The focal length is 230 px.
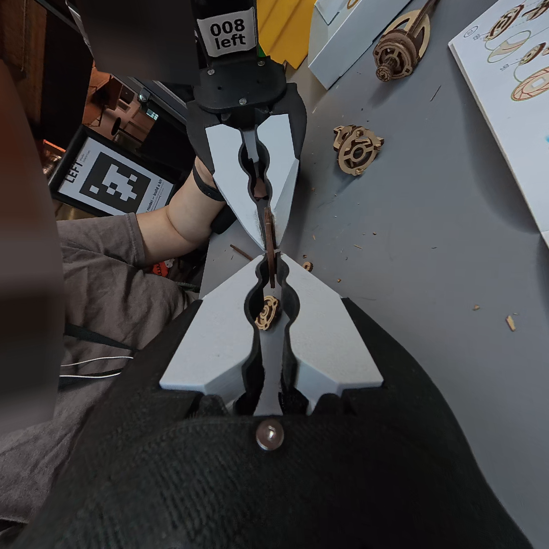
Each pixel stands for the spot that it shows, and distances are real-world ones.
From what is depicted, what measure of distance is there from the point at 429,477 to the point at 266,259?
0.100 m

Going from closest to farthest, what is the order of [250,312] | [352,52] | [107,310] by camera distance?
[250,312], [352,52], [107,310]

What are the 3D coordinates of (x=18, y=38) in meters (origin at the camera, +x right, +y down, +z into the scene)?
(-3.882, -3.571, 3.489)

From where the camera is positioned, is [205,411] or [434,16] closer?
[205,411]

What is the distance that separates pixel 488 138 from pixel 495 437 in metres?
0.129

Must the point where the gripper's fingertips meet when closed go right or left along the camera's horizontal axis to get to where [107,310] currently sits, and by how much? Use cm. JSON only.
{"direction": "left", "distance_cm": 25.2}

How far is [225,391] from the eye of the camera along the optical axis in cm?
6.8

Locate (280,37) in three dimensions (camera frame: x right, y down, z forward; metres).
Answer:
(0.009, -0.369, 0.359)

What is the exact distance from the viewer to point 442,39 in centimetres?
15.9

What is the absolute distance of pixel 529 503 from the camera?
66mm

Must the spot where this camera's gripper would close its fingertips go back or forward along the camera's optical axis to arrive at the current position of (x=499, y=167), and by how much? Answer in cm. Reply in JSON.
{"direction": "back", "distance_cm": 5.0}

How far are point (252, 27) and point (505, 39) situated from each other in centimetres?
15.3

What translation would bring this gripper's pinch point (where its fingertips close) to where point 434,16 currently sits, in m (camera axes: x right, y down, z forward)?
(0.123, -0.183, 0.022)

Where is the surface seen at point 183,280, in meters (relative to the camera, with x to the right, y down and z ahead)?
(-1.121, 0.069, 2.844)

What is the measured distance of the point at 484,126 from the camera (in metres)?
0.115

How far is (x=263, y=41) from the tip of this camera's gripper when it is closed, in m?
0.407

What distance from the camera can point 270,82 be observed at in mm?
177

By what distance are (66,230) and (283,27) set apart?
1.508ft

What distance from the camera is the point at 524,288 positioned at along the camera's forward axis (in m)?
0.083

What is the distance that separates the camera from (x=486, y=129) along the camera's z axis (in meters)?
0.114

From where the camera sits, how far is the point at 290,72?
1.382 ft

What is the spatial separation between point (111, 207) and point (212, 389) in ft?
2.846

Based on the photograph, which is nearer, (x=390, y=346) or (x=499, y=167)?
(x=390, y=346)

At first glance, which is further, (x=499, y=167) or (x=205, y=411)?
(x=499, y=167)

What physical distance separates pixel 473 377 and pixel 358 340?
0.048 meters

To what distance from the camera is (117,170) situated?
744 mm

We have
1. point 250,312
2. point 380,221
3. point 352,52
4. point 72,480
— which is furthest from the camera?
point 352,52
